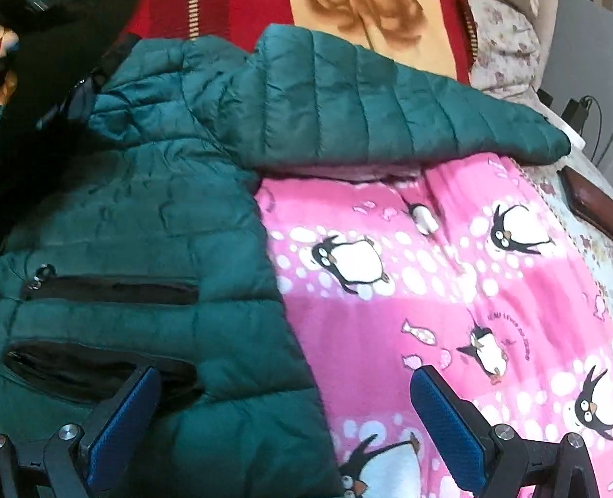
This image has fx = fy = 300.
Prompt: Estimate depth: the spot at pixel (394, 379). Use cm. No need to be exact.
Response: 14

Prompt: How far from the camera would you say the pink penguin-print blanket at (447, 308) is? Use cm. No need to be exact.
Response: 19

